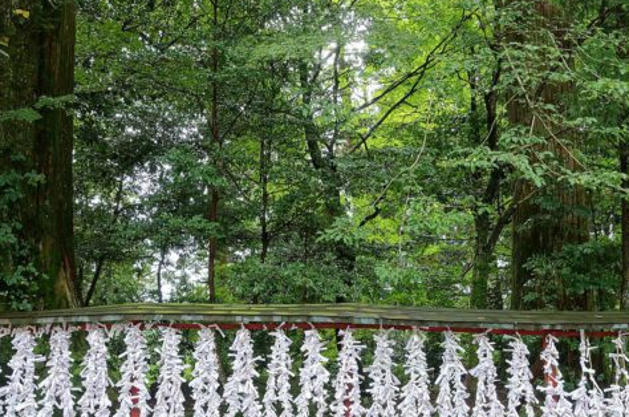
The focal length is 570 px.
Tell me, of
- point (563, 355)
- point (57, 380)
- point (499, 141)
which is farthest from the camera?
point (563, 355)

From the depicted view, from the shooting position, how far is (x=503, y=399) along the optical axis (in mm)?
5755

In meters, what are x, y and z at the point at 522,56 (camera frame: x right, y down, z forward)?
(1.95, -1.43, 5.39)

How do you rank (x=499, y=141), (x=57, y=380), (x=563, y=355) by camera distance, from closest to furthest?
(x=57, y=380)
(x=499, y=141)
(x=563, y=355)

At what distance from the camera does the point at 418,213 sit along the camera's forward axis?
17.2 ft

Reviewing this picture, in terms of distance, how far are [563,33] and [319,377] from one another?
15.1 ft

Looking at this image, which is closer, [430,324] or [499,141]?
[430,324]

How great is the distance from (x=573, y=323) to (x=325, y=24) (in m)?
4.14

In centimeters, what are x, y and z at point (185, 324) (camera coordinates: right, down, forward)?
(-94, 85, 411)

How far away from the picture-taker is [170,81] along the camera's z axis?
7.34m

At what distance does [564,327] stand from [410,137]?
4.07 metres

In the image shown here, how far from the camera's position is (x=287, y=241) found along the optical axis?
731 centimetres

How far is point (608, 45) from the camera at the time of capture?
5.42 m

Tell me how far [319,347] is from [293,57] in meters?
3.44

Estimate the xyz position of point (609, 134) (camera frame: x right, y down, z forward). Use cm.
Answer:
(281, -70, 545)

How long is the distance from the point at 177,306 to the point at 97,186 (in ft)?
15.2

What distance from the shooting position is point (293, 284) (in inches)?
255

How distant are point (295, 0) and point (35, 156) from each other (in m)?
3.50

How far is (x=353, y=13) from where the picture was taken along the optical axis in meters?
6.54

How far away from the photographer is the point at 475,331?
4.29m

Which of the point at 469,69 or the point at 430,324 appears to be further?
the point at 469,69

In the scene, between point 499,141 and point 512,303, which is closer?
point 499,141

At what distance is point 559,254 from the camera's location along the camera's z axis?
6185 millimetres
